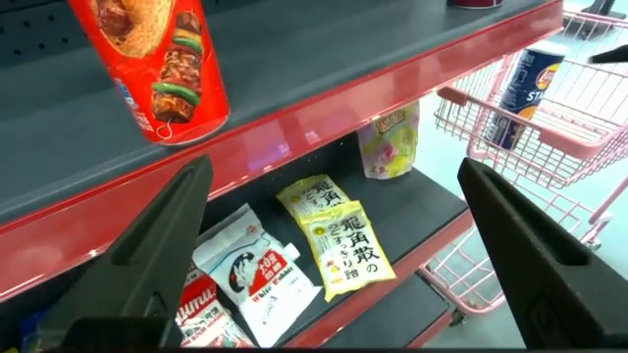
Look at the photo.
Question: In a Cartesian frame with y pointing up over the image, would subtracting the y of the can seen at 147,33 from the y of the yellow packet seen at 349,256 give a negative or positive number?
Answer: negative

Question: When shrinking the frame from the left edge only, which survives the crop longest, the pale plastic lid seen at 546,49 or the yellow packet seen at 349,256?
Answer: the pale plastic lid

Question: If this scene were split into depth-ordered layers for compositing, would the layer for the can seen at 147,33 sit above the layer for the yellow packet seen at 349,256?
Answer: yes

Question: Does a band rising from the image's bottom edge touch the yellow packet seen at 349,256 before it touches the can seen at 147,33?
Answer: yes

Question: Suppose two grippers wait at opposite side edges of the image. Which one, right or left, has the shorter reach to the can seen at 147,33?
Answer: left

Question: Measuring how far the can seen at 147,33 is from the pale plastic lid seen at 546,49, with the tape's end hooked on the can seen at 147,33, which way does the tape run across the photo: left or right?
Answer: right

